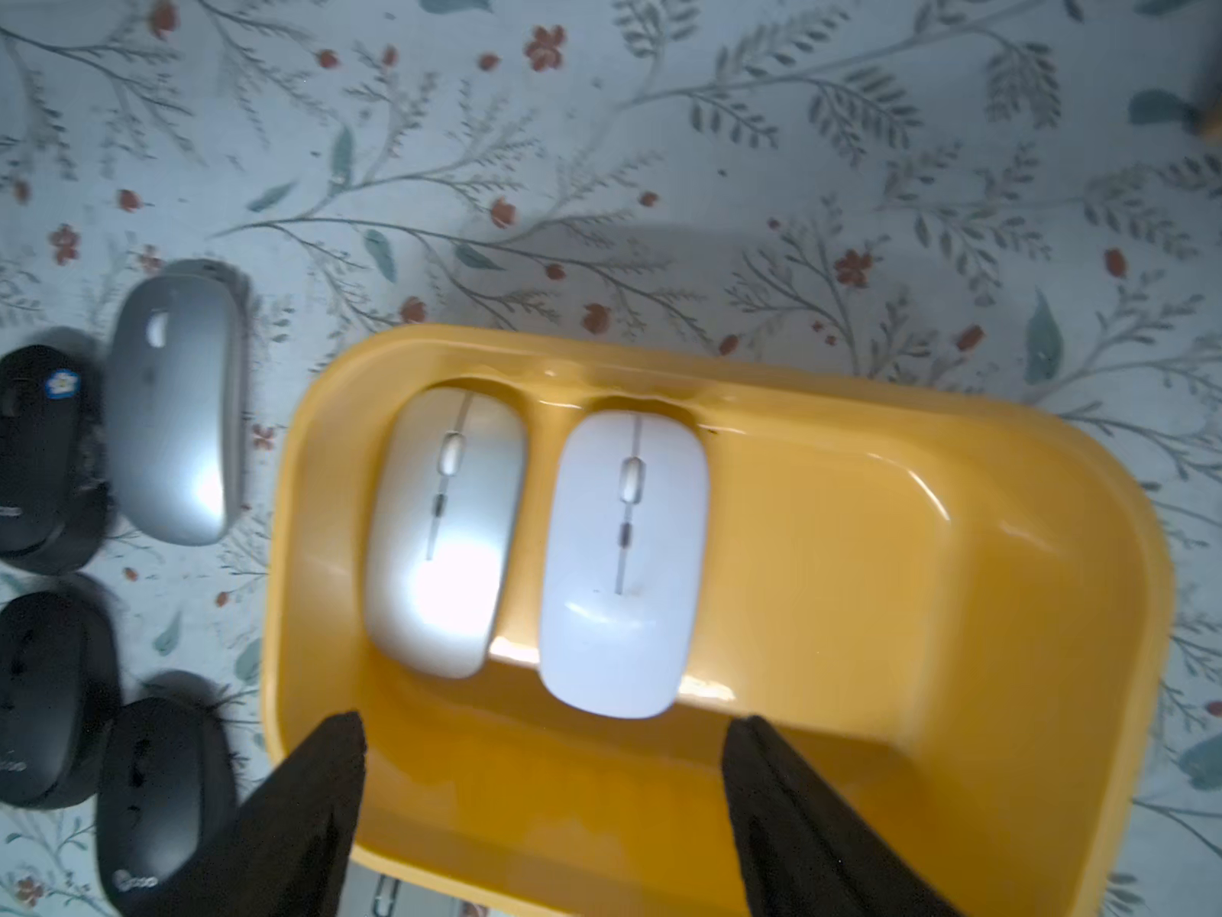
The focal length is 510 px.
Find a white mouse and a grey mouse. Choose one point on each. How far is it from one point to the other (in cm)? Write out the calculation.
White mouse: pixel (628, 513), depth ≈ 18.6 cm
Grey mouse: pixel (176, 361), depth ≈ 22.0 cm
Offset in the image plane ≈ 19.6 cm
Depth offset = 22.0 - 18.6 = 3.4 cm
Distance = √(offset in the image plane² + depth offset²) = √(19.6² + 3.4²) = 19.9 cm
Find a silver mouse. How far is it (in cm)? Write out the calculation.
Pixel: (456, 447)
Edge pixels: (414, 667), (468, 391)
Span in pixels = √((468 - 414)² + (667 - 391)²) = 281 px
Physical span ≈ 10.5 cm
Depth = focal length × physical span / span in pixels = 510 × 10.5 / 281 = 19.1 cm
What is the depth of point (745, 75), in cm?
19.5
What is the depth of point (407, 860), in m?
0.168
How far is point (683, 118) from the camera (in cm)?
19.9
